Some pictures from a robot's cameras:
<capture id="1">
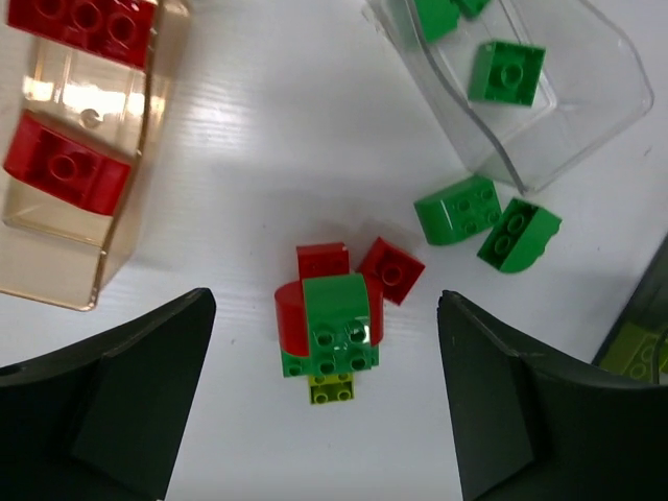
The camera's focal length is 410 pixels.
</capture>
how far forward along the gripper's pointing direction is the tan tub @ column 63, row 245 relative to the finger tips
~7.7 cm
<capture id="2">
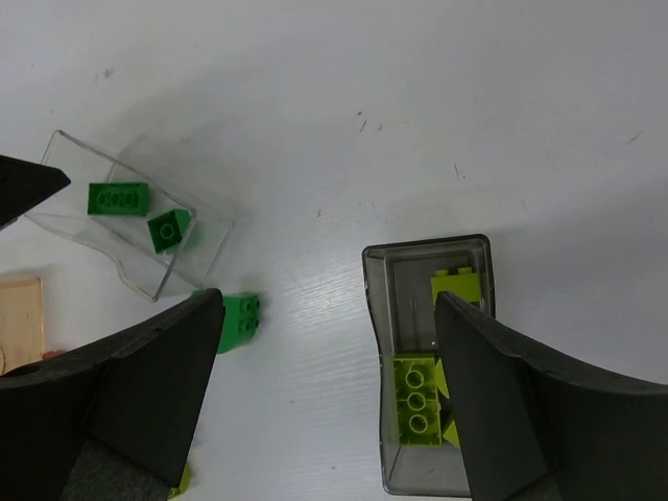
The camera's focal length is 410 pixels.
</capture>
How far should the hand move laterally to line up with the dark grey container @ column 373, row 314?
Right: 2.5 cm
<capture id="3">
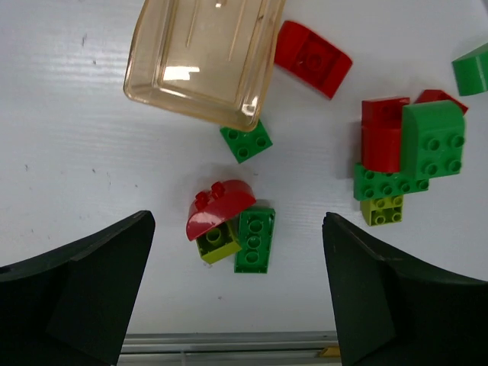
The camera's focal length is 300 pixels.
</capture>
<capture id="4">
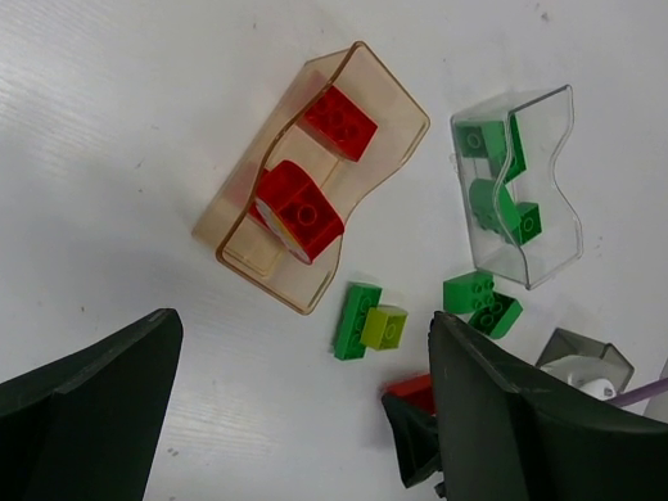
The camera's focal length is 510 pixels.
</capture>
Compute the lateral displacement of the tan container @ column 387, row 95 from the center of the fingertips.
Right: 5.3 cm
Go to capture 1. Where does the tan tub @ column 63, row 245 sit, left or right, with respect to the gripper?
Left
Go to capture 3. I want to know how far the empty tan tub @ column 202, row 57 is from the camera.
~22.7 cm
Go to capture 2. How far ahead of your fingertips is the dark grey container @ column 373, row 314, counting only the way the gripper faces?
~5.9 cm
